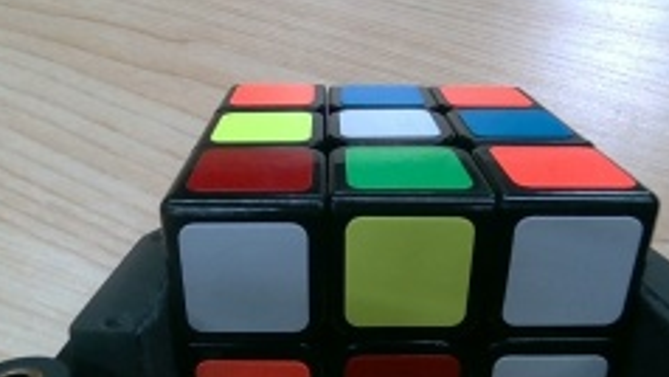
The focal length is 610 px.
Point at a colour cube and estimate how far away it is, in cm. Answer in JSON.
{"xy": [406, 232], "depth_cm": 6.8}
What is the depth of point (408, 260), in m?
0.069
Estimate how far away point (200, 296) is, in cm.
7.1
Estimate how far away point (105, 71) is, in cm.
19.3
